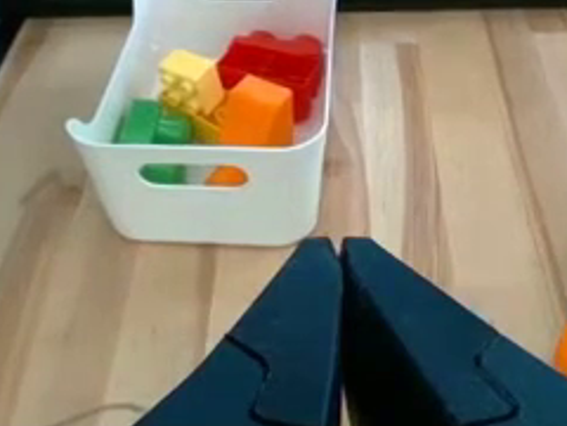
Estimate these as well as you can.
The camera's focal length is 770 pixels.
[request] Now determine: the surface at (513, 386) or the surface at (535, 323), which is farther from the camera?
a: the surface at (535, 323) b: the surface at (513, 386)
[reply] a
[request] Work out whether the surface at (416, 391) or the surface at (468, 91) is the more distant one.
a: the surface at (468, 91) b: the surface at (416, 391)
[reply] a
[request] Tell me the distance between the surface at (513, 386) and the surface at (468, 91).
a: 0.488 metres b: 0.977 metres
[reply] a
[request] Can you measure the surface at (535, 323) to the surface at (459, 242)?
a: 0.206 metres b: 0.113 metres c: 0.375 metres d: 0.062 metres
[reply] d
[request] Which one is closer up, the surface at (485, 389) or the surface at (459, 242)?
a: the surface at (459, 242) b: the surface at (485, 389)
[reply] b
[request] Along the viewing direction, how far away is the surface at (81, 133)?
a: 0.407 metres b: 0.222 metres
[reply] a
